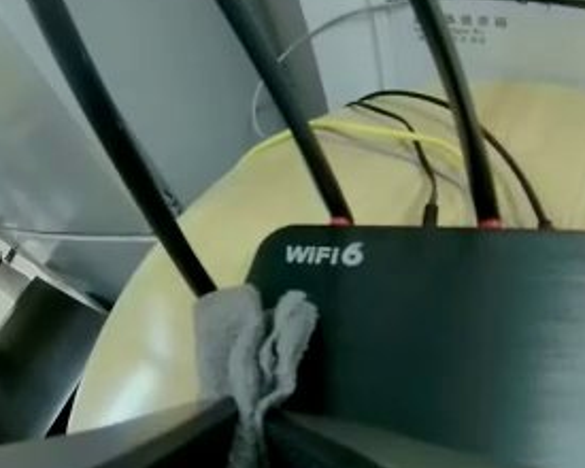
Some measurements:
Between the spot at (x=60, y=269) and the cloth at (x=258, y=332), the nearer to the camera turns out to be the cloth at (x=258, y=332).
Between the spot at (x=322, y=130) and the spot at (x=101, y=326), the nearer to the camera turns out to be the spot at (x=322, y=130).
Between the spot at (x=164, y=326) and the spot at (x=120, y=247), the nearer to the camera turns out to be the spot at (x=164, y=326).
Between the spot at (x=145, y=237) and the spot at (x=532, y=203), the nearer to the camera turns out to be the spot at (x=532, y=203).
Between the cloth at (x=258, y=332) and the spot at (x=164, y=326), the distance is 133 mm.
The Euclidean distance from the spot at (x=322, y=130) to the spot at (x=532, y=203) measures 203 mm.
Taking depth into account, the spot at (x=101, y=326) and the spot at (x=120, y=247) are 254 mm apart.
